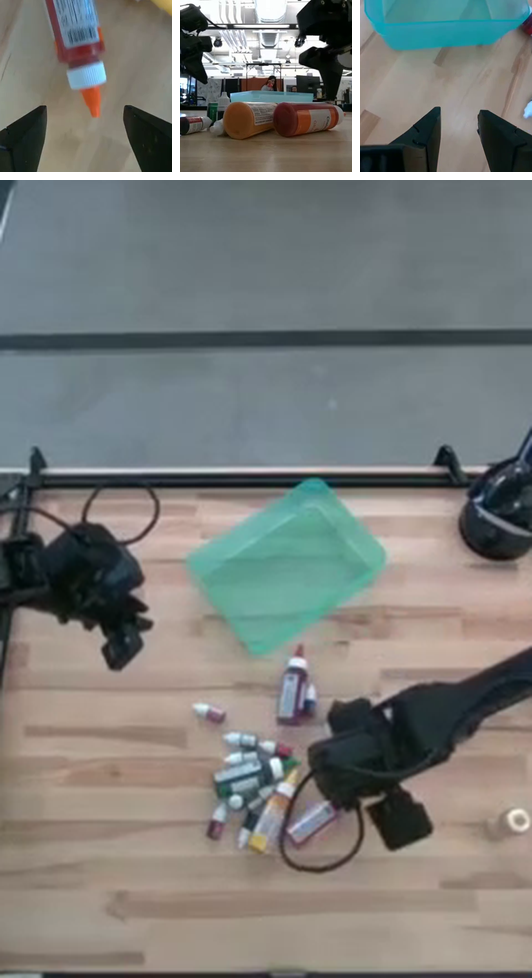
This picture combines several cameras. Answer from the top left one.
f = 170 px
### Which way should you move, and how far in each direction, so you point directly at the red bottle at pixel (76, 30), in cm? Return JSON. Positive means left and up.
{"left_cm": 0.8, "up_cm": 5.0}

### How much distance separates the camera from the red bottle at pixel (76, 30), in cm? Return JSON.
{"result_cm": 11.0}

